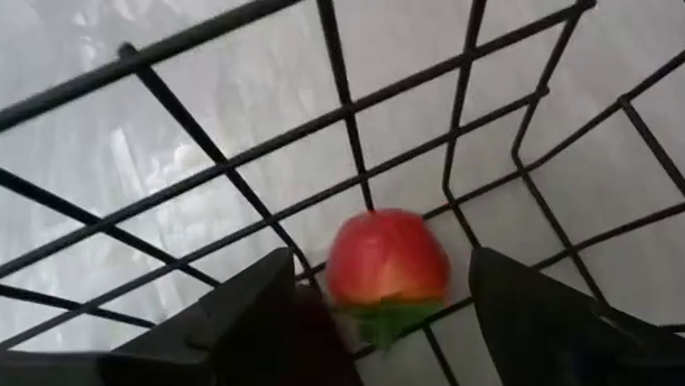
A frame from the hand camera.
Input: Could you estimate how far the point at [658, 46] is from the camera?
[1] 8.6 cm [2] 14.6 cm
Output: [2] 14.6 cm
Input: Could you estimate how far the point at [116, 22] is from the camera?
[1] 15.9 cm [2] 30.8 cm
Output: [1] 15.9 cm
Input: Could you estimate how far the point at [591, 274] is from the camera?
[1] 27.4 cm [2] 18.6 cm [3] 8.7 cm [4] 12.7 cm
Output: [4] 12.7 cm
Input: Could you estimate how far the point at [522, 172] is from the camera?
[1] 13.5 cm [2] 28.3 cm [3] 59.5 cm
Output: [1] 13.5 cm
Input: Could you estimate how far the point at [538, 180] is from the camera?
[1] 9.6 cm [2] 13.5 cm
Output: [2] 13.5 cm
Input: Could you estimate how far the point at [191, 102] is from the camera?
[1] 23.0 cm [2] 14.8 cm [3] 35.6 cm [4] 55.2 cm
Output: [2] 14.8 cm
